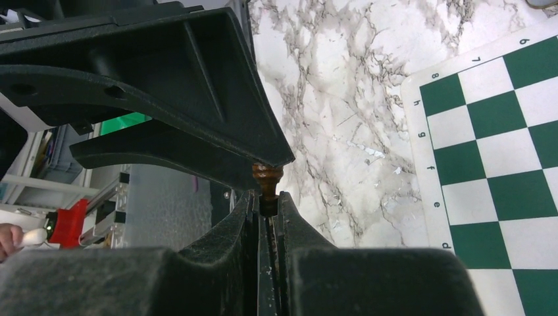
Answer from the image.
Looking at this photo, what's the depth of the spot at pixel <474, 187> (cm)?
Looks like 25.2cm.
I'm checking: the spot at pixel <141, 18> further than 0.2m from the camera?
No
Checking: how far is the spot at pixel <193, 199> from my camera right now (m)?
0.556m.
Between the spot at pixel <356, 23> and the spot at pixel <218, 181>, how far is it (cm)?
Just about 33.0cm.
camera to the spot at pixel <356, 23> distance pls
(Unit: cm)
The spot at pixel <356, 23> sits about 39.6cm away.
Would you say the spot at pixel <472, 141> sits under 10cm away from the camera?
No
